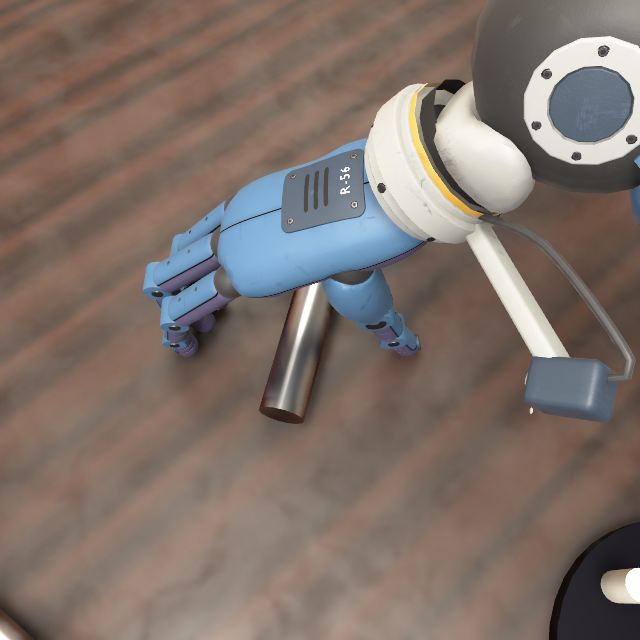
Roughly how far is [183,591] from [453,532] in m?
0.153

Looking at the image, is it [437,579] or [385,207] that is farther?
[437,579]

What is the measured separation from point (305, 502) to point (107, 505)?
11.4 centimetres

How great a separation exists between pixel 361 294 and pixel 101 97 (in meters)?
0.323

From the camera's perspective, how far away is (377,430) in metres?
0.367

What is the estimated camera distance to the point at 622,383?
1.251 ft

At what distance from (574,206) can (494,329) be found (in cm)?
12.1

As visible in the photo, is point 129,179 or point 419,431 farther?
point 129,179

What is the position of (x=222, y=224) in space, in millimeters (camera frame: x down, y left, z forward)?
(-46, 47, 291)

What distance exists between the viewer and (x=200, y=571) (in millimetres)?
332

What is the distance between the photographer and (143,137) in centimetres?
46.1

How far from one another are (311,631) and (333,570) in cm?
3.2

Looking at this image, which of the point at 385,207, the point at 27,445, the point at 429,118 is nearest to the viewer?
the point at 429,118

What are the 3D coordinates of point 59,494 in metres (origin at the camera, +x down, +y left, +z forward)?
(0.101, 0.151, 0.349)

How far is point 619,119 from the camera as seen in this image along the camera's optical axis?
0.550 ft

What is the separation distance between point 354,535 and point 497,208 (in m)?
0.210

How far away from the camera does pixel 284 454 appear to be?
14.17 inches

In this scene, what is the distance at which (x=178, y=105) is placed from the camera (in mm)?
475

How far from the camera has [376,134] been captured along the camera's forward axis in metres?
0.231

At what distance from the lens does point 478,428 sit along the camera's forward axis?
0.368 meters

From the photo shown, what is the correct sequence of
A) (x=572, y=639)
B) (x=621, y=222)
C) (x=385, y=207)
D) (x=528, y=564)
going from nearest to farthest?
(x=385, y=207) → (x=572, y=639) → (x=528, y=564) → (x=621, y=222)

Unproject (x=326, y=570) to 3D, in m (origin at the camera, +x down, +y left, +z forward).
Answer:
(0.139, -0.004, 0.333)

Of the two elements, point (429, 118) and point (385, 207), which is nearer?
point (429, 118)
